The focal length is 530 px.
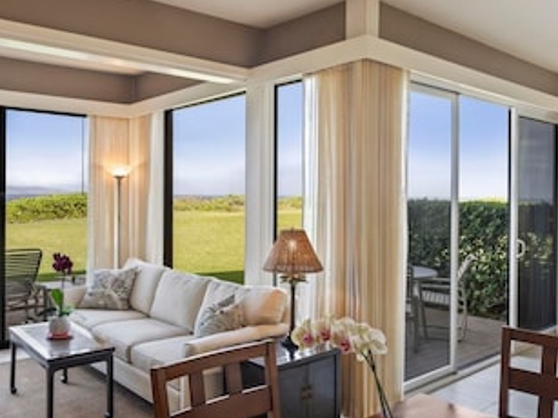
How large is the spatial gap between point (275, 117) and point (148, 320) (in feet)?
6.54

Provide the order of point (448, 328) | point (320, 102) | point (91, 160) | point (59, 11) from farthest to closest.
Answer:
point (91, 160), point (448, 328), point (320, 102), point (59, 11)

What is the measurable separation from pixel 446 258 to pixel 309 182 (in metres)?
1.44

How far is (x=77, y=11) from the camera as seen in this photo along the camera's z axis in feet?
10.4

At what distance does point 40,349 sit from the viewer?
11.4ft

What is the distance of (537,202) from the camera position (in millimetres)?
5685

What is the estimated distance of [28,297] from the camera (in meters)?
5.21

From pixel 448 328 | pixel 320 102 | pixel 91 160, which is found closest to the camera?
pixel 320 102

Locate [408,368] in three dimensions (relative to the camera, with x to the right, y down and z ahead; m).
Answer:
(0.97, 1.21, 4.20)

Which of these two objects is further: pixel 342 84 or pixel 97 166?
pixel 97 166

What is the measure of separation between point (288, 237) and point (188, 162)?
2.43 metres

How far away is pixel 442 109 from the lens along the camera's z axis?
4383 mm

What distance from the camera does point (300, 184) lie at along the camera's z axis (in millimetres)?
4035

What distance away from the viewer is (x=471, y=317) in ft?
16.0

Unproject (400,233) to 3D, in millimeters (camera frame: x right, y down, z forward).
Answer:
(820, 162, 3717)

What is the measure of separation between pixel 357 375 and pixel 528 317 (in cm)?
282

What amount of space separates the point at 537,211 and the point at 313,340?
3711 mm

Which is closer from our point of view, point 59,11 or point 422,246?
point 59,11

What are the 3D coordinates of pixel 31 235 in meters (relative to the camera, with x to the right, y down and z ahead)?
(-2.52, 0.26, 5.27)

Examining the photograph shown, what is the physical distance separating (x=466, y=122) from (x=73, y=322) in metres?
3.74

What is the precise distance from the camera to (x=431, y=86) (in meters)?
4.21

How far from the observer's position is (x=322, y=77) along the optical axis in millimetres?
3673

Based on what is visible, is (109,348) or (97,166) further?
(97,166)
